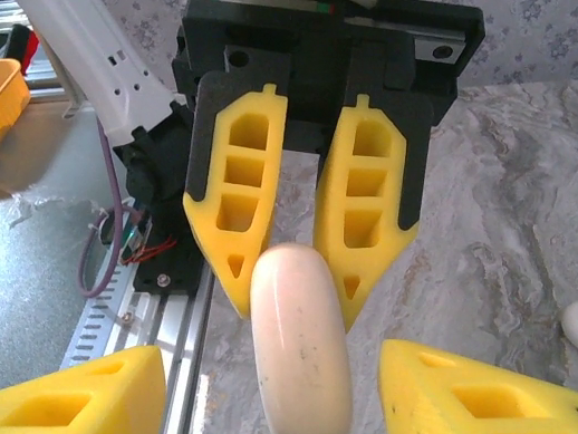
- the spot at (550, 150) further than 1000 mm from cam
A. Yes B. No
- B. No
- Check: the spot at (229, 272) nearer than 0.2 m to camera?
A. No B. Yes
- B. Yes
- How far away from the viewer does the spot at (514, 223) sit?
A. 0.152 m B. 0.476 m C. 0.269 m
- B. 0.476 m
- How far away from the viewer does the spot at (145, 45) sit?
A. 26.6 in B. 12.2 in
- A. 26.6 in
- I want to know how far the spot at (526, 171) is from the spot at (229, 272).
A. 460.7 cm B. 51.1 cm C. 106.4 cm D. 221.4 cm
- B. 51.1 cm
